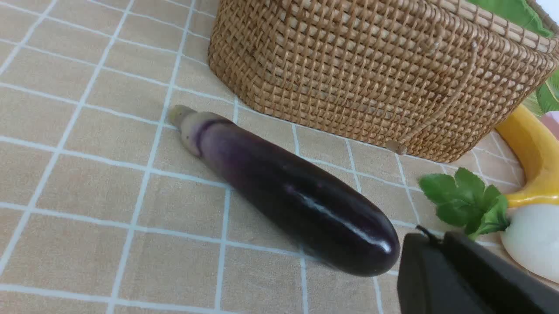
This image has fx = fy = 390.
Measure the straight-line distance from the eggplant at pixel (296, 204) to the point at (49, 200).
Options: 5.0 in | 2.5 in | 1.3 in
5.0 in
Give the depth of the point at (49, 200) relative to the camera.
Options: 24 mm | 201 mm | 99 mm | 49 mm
201 mm
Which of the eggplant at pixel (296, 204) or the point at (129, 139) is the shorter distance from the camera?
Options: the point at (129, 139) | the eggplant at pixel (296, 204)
the eggplant at pixel (296, 204)
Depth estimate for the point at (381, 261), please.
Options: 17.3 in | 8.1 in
8.1 in
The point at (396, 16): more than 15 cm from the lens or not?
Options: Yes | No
Yes
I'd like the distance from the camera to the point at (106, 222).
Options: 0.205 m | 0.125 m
0.205 m
